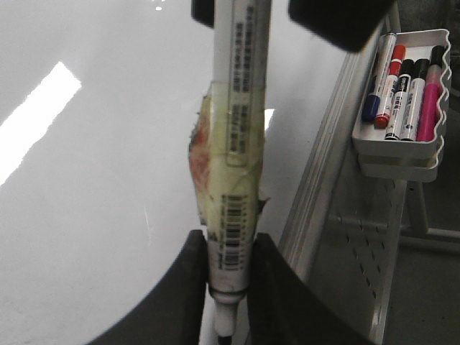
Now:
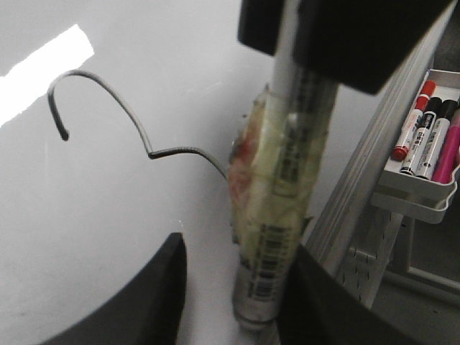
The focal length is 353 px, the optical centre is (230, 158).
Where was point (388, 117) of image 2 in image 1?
[346, 92]
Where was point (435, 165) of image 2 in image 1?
[417, 126]
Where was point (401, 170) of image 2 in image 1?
[386, 137]
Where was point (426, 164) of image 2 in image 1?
[408, 127]
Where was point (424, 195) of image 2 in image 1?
[413, 156]
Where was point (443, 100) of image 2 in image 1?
[414, 60]
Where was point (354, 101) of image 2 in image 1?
[311, 84]
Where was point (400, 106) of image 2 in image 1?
[357, 79]
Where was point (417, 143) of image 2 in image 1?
[396, 108]
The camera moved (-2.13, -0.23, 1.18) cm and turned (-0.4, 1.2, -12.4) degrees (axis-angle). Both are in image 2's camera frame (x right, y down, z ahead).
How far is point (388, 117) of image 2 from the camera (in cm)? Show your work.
Match in image 1: (346, 92)
Lens distortion: small
Without the rotation = (346, 92) rotated by (0.4, -1.2, 12.4) degrees = (350, 115)
Parallax in x = 350 - 388 = -38 px
Pixels from centre = 350 - 230 = 120 px
Depth = (focal length * move right - pixels from centre * move ahead) / parallax = (353 * (-2.13) - 120 * 1.18) / (-38) = (-751.89 - 141.6) / (-38) = -893.49 / (-38) = 23.5 cm
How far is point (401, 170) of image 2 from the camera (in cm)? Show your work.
Match in image 1: (386, 137)
Lens distortion: small
Without the rotation = (386, 137) rotated by (0.4, -1.2, 12.4) degrees = (378, 168)
Parallax in x = 378 - 401 = -23 px
Pixels from centre = 378 - 230 = 148 px
Depth = (focal length * move right - pixels from centre * move ahead) / parallax = (353 * (-2.13) - 148 * 1.18) / (-23) = (-751.89 - 174.64) / (-23) = -926.53 / (-23) = 40.3 cm
